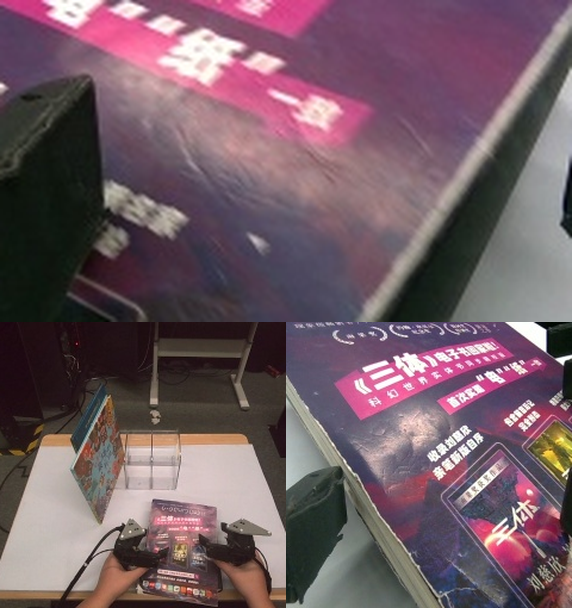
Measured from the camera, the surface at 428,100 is 10 cm away.
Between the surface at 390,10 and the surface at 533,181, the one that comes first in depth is the surface at 390,10.
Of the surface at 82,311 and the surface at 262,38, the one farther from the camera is the surface at 262,38.
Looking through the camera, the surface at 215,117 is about 10 cm away.
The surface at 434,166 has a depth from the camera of 10 cm.
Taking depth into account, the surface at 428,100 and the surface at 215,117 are 3 cm apart.
